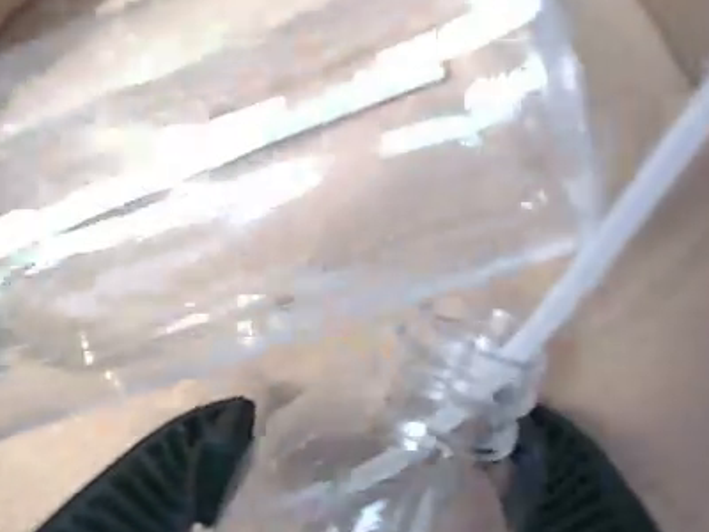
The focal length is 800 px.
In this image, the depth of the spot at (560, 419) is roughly 11.6 centimetres.
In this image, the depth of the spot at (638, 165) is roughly 10.5 centimetres.
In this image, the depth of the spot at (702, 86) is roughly 9.8 centimetres.
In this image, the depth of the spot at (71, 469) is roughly 13.5 centimetres.
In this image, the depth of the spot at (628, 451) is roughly 11.9 centimetres.
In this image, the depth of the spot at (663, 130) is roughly 10.3 centimetres.
